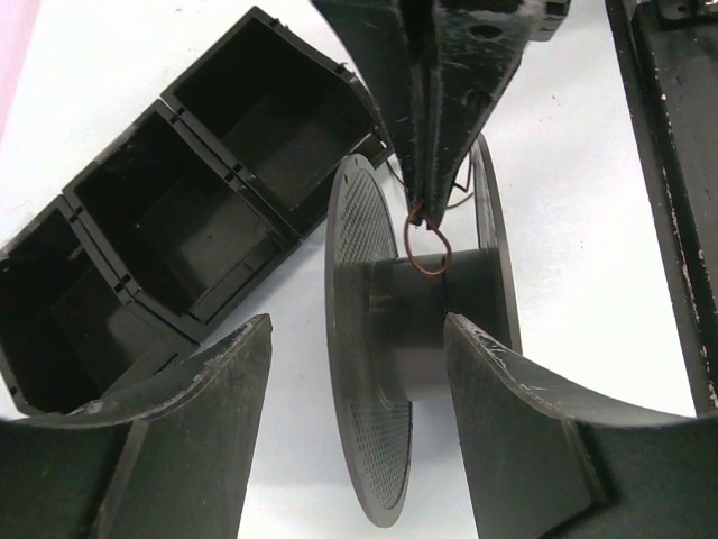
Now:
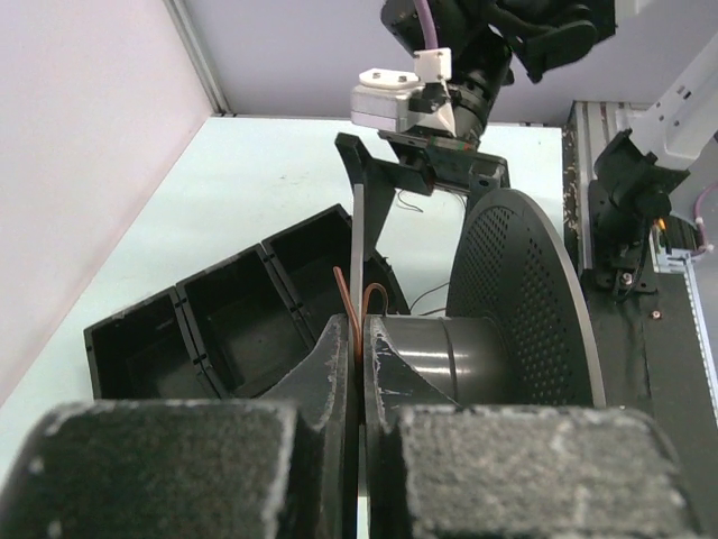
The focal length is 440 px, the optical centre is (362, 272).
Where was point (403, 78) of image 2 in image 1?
out of view
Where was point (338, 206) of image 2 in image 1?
[254, 9]
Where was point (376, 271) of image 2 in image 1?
[337, 88]
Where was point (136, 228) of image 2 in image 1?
[11, 138]
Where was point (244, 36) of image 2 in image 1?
out of view
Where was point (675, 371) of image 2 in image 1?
out of view
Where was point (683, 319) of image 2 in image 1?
out of view
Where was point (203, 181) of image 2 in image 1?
[76, 48]
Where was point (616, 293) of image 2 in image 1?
[697, 24]
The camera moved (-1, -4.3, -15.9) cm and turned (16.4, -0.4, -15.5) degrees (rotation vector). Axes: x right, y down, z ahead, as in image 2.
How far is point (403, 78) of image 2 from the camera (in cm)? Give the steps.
Match in image 1: out of view, so can't triangulate
Depth ≈ 28.3 cm
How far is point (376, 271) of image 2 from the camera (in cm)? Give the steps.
Match in image 1: (337, 88)
Lens distortion: small
With the camera's turn undone = (337, 88) rotated by (-16.4, 0.4, 15.5) degrees = (372, 223)
Parallax in y = 223 − 271 = -48 px
Pixels from centre = 223 − 272 = -49 px
Depth = (focal length × move down − pixels from centre × move ahead) / parallax = (440 × (-4.3) − (-49) × (-15.9)) / (-48) = (-1892 − 779.1) / (-48) = -2671.1 / (-48) = 55.6 cm
